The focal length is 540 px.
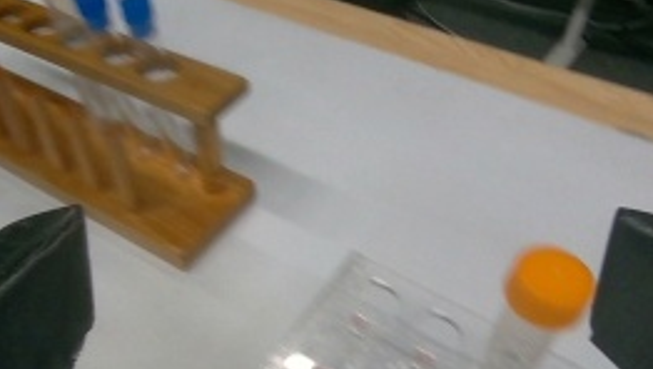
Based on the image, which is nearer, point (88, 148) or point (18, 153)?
point (88, 148)

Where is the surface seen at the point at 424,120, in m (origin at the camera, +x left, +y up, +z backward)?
(-0.070, 0.045, -0.396)

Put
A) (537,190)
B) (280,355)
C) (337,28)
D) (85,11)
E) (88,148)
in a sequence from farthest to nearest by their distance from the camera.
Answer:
(337,28) → (537,190) → (88,148) → (85,11) → (280,355)

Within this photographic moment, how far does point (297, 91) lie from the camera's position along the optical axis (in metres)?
0.418

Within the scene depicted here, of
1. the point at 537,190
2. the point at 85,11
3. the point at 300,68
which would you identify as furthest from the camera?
the point at 300,68

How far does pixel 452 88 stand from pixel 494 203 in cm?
12.5

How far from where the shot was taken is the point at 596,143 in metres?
0.387

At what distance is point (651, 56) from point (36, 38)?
72.79 inches

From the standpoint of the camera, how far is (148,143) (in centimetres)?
34.1

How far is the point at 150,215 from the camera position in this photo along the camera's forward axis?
29.6 centimetres

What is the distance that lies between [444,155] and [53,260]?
322mm

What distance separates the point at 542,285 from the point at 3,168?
0.332 meters

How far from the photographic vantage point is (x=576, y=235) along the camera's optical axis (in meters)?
0.323

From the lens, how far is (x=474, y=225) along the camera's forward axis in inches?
12.76

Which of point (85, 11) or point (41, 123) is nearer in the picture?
point (85, 11)

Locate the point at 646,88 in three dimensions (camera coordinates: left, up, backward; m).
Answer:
(-0.890, 0.267, -1.584)

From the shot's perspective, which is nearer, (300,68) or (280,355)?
(280,355)

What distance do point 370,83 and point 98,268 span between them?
0.247 m

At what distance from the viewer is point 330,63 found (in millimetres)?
449

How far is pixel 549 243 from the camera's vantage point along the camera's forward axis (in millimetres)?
317

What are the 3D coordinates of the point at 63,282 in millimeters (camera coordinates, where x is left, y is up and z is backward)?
(37, -14, -73)

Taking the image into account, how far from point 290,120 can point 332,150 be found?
43mm

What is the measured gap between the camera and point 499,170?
1.184 feet
